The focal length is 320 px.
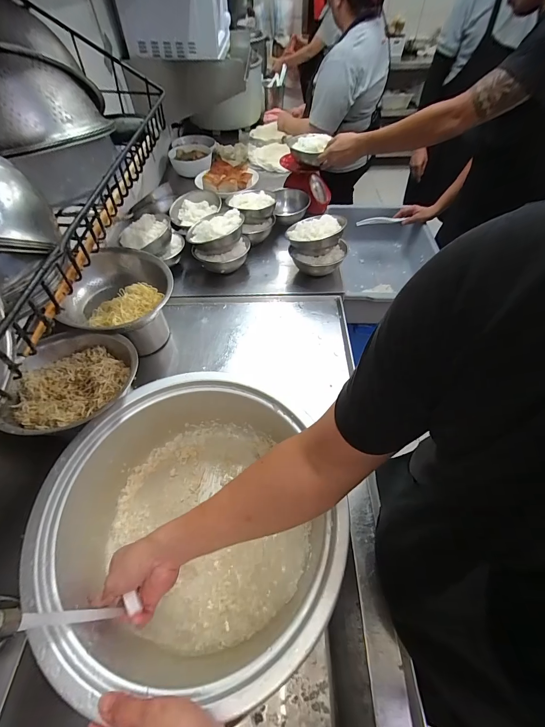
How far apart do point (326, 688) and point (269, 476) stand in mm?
701

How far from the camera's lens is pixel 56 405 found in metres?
0.55

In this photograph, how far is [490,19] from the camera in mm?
1303

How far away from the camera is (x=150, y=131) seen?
53.0 centimetres

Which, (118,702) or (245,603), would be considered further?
(245,603)

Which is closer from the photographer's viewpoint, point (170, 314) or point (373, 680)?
point (373, 680)

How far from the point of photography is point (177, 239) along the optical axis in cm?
98.2

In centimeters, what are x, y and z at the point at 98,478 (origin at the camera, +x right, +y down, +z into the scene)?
(-32.2, 21.4, 58.5)

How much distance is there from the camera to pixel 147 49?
1.03 m

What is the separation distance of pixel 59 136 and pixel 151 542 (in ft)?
1.68

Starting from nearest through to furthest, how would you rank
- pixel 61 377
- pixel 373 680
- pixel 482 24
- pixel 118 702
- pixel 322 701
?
pixel 118 702 < pixel 373 680 < pixel 61 377 < pixel 322 701 < pixel 482 24

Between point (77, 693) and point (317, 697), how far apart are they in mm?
609

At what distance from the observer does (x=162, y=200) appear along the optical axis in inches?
40.78

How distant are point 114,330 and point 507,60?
3.456 ft

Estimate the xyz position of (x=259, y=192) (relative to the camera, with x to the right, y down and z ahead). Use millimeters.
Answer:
(-42, -558, 1030)

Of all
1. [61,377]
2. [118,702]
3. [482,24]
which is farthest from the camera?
[482,24]

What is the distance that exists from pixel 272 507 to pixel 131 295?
1.935 ft

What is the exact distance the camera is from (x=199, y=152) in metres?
1.40

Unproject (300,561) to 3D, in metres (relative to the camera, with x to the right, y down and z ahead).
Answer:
(0.046, 0.331, 0.525)

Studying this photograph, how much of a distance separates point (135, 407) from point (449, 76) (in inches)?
81.11

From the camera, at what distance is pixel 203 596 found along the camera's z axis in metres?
0.50

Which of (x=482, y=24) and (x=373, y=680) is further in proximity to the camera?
(x=482, y=24)

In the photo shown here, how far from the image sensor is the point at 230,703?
0.34 meters
